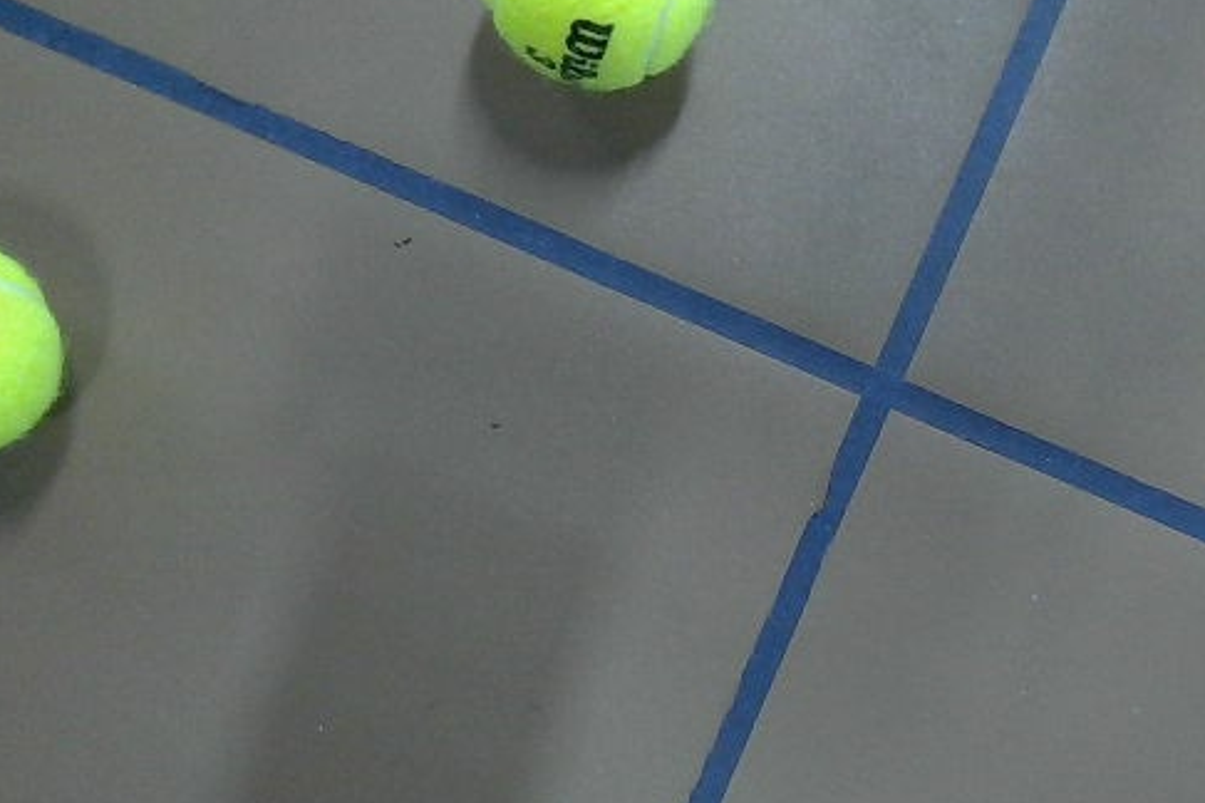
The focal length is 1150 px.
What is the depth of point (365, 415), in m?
0.366
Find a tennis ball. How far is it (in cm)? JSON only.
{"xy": [596, 23], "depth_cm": 31.3}
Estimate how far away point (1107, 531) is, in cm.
37.3
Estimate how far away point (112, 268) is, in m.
0.364
